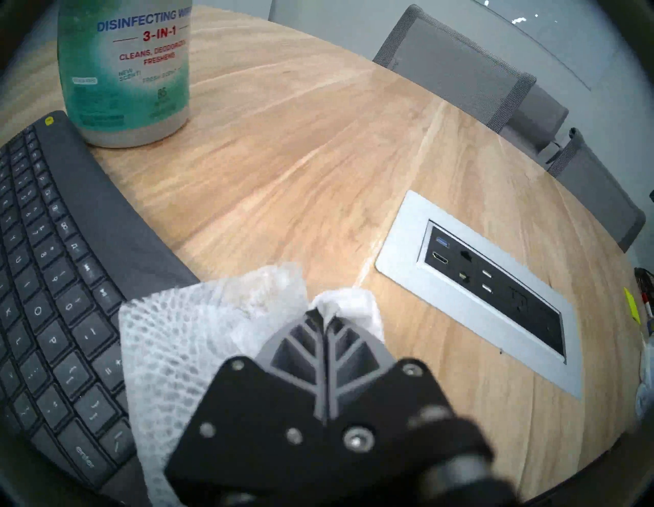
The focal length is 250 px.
What's the depth to the spot at (509, 421)? [millimeters]

about 139 mm

Less than 100 mm from the camera: is that where the grey power panel at (478, 283) is? Return a boolean.

false

Distance of the spot at (507, 162) relative to the wipe at (184, 336)? [millimeters]

about 590 mm

